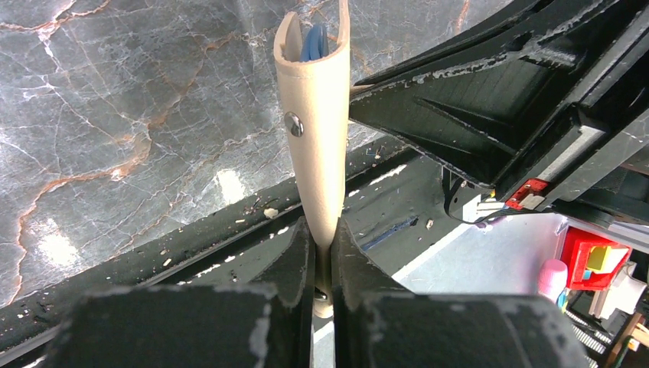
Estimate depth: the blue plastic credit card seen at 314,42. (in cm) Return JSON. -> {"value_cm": 9.1}
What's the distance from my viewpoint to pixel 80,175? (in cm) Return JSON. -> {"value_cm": 15.8}
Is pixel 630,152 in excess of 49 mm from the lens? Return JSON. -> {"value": true}
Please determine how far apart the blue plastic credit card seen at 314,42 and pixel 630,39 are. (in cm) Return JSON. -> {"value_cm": 9.6}
